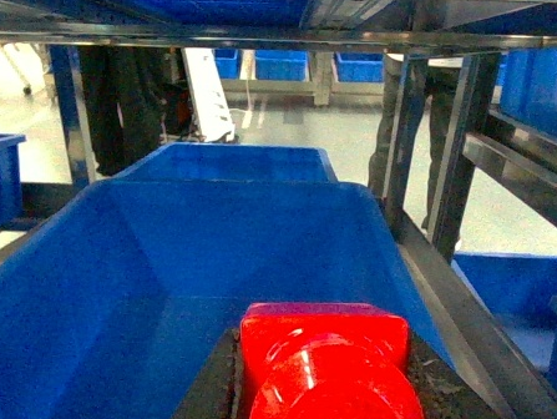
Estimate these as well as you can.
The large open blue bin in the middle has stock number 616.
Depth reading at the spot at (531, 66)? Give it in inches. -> 35.1
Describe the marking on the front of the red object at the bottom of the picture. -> It has a large rounded, ring-like shape on its front.
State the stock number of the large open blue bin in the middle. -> The stock number of the large open blue bin is 616.
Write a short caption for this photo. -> A gripper holds a red object at an open blue bin on a shelving rack.
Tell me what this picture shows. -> A red object is held by a dark gripper in front of an open blue bin on a metal rack, with more blue bins and people's legs in the background.
